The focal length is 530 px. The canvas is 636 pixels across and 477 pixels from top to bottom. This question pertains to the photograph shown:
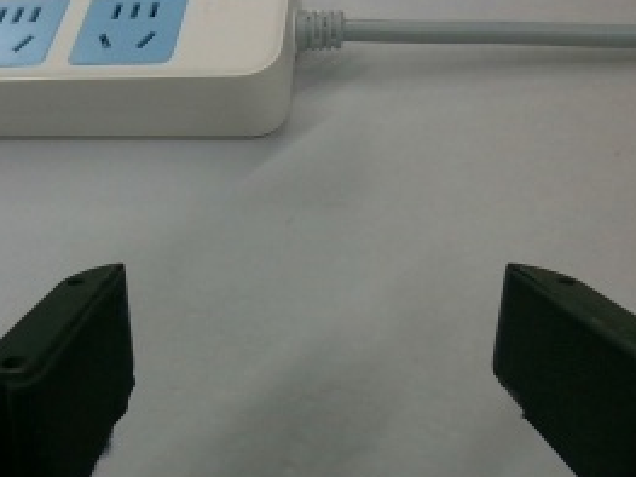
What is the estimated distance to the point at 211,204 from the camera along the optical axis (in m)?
0.168

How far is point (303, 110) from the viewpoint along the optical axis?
18.7cm

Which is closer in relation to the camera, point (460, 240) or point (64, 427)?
point (64, 427)

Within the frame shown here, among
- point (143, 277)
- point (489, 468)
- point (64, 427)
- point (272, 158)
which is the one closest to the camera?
point (64, 427)

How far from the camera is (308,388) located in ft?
0.451

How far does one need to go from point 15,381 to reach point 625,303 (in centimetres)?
14.8

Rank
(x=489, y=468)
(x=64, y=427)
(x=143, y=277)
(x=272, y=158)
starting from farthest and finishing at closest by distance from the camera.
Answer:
(x=272, y=158) → (x=143, y=277) → (x=489, y=468) → (x=64, y=427)

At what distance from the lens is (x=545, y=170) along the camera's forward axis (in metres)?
0.171

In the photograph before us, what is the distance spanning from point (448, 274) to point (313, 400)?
2.08 inches

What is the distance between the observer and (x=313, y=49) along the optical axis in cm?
18.2

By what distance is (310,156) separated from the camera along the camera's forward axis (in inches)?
6.95

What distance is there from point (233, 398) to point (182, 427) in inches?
0.59

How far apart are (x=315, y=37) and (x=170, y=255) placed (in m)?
0.087

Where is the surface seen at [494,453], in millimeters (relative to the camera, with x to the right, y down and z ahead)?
(43, 52, 129)

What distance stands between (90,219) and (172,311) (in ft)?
0.150

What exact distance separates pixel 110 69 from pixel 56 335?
11.4 centimetres

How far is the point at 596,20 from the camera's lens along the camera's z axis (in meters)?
0.207

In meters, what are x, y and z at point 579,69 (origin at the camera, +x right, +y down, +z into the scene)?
(0.091, -0.059, 0.193)

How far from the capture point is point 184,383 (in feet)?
0.454

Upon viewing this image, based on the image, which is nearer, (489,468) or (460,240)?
(489,468)

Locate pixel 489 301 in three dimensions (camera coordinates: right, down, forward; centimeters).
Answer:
(4.7, 1.8, 14.9)

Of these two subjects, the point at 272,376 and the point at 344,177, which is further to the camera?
the point at 344,177

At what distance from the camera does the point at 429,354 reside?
14.2 centimetres
